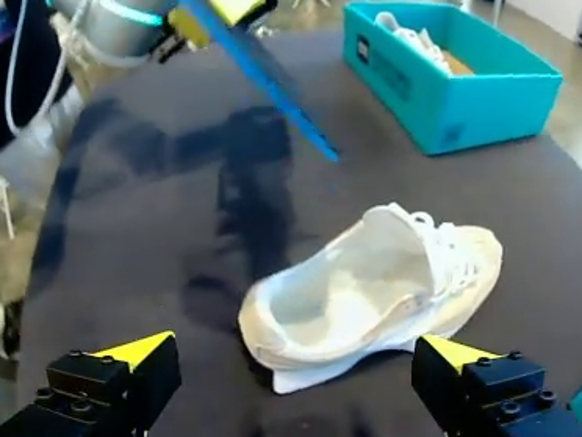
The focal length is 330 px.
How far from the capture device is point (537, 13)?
345.4 cm

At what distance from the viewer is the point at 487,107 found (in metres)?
0.42

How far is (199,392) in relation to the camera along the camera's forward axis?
29.0 centimetres

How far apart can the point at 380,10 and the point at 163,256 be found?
26.07 inches

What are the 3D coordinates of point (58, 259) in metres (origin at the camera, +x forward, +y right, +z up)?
(0.398, -0.344, -0.060)

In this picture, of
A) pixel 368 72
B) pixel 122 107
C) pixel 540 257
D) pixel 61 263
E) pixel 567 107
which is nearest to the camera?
pixel 540 257

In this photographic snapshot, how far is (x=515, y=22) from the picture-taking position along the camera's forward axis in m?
3.32

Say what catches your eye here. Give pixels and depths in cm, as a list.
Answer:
- shoe [377, 288]: 28.5 cm

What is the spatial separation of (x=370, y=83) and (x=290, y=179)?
294 mm

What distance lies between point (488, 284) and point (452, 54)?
2.177 feet

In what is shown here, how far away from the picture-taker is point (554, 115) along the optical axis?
190.9 cm

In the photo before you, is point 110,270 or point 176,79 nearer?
point 110,270

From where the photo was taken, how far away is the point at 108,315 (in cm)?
34.4

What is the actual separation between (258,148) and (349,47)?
33.3 cm

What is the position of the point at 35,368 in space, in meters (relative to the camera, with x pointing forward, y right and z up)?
(0.293, -0.328, -0.191)

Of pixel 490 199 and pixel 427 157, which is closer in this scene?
pixel 490 199

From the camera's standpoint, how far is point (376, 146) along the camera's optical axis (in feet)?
1.63

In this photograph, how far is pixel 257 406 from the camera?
28.0cm
